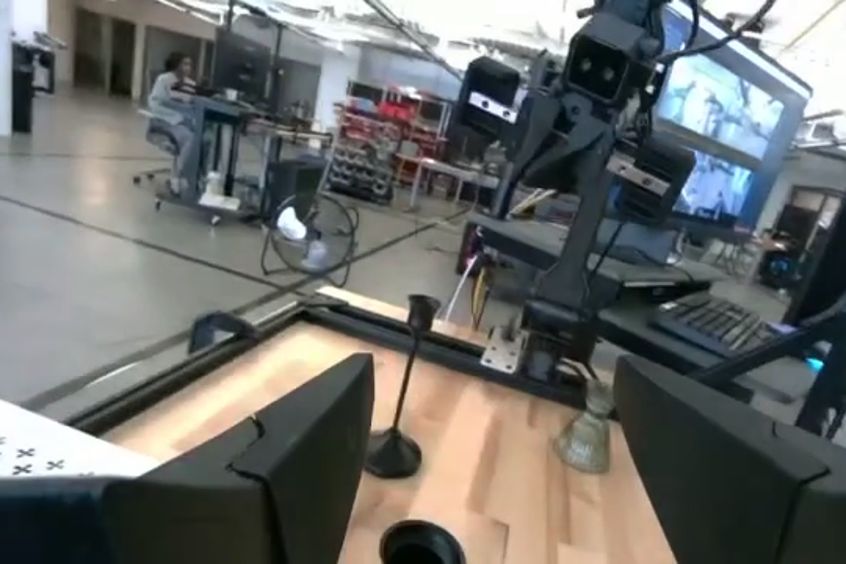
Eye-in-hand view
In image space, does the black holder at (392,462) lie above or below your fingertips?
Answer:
Below.
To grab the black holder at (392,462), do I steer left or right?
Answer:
Left.
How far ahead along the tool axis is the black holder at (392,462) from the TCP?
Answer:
Roughly 0.30 m.
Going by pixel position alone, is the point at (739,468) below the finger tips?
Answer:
Yes.
